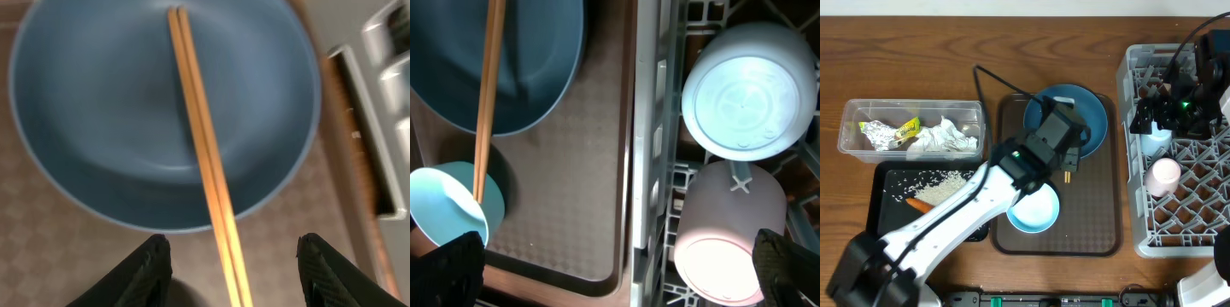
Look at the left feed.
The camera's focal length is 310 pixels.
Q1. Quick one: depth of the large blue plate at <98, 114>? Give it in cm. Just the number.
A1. 23

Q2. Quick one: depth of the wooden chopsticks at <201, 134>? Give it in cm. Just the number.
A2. 21

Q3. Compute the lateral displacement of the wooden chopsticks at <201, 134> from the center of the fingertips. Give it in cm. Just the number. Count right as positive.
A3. -2

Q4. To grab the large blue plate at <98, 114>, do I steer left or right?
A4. left

